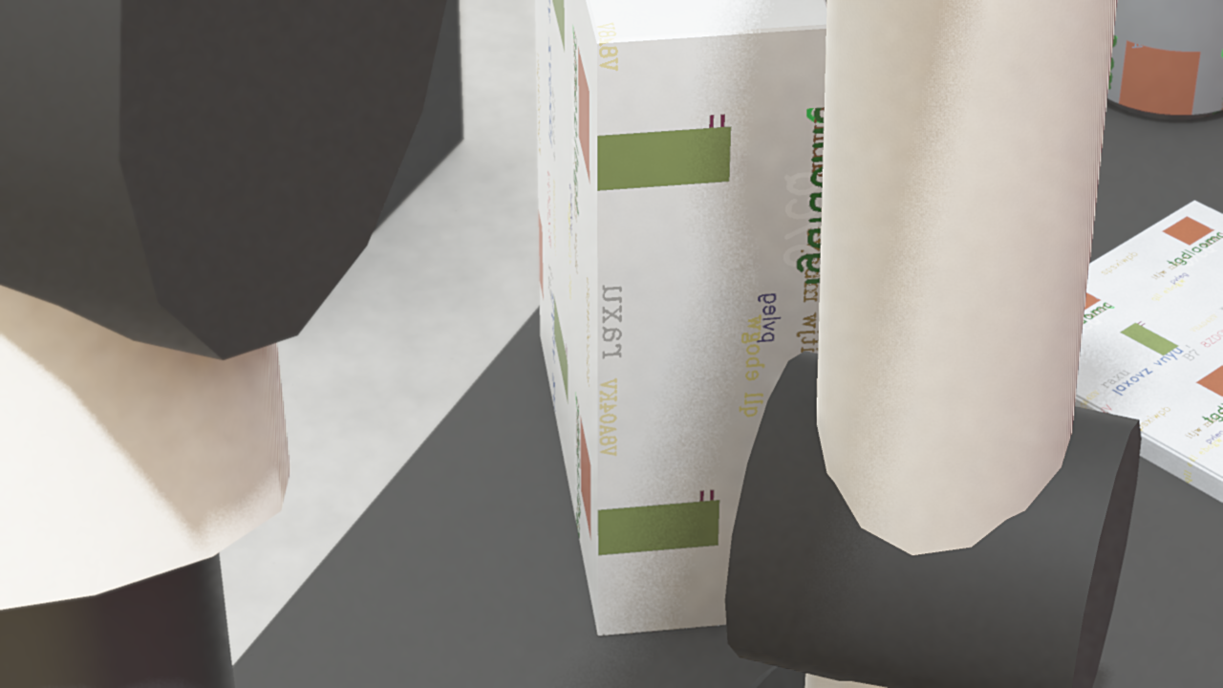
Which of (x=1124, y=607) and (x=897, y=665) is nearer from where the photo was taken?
(x=897, y=665)

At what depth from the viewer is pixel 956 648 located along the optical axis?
27.86 inches

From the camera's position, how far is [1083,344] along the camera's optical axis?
99.1 centimetres

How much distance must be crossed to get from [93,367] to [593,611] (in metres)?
0.609

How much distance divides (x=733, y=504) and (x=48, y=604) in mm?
566

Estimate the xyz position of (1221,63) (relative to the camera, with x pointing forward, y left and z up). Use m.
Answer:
(1.112, -0.240, 0.110)

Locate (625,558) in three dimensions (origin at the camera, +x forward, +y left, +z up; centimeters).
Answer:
(86.2, -0.4, -6.5)

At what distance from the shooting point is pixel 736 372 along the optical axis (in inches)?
32.53

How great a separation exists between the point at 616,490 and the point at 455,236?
1.871 meters

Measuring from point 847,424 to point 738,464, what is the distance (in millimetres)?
155

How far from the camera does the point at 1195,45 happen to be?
3.622 feet

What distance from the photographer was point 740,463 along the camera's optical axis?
84.7cm

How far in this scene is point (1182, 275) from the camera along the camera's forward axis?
3.363 ft

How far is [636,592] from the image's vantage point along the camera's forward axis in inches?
34.29

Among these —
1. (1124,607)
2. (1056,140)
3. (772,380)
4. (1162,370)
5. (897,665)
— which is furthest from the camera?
(1162,370)

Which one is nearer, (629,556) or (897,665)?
(897,665)

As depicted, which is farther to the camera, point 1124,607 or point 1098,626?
point 1124,607

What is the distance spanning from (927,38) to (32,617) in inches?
13.64

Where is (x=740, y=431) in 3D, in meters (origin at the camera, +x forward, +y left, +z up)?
(0.839, -0.038, -0.026)

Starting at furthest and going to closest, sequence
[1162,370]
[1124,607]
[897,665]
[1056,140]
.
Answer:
1. [1162,370]
2. [1124,607]
3. [897,665]
4. [1056,140]

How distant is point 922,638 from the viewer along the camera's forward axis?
0.710 metres

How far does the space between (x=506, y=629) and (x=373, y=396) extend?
1626 millimetres

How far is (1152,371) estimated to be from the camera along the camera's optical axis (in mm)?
978
